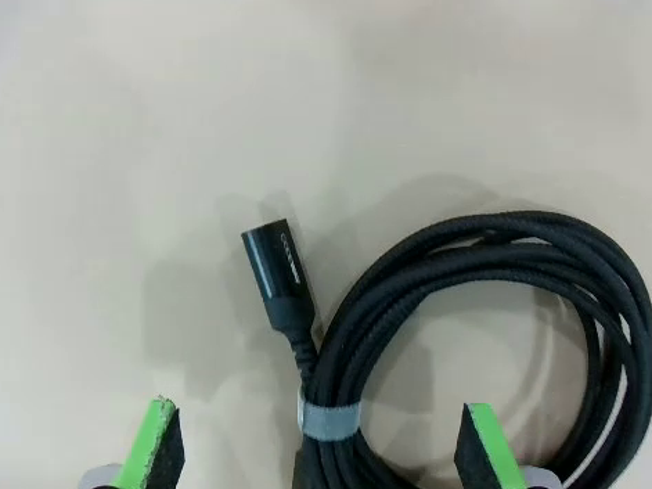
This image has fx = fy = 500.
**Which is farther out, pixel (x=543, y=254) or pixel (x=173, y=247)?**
Pixel (x=173, y=247) is more distant.

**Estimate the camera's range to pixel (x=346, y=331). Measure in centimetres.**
Roughly 13.8 centimetres from the viewpoint.

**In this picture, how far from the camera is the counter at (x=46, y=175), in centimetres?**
About 14.9 centimetres from the camera.

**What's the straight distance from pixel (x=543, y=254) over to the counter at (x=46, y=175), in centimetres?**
Somewhere around 15.7 centimetres.

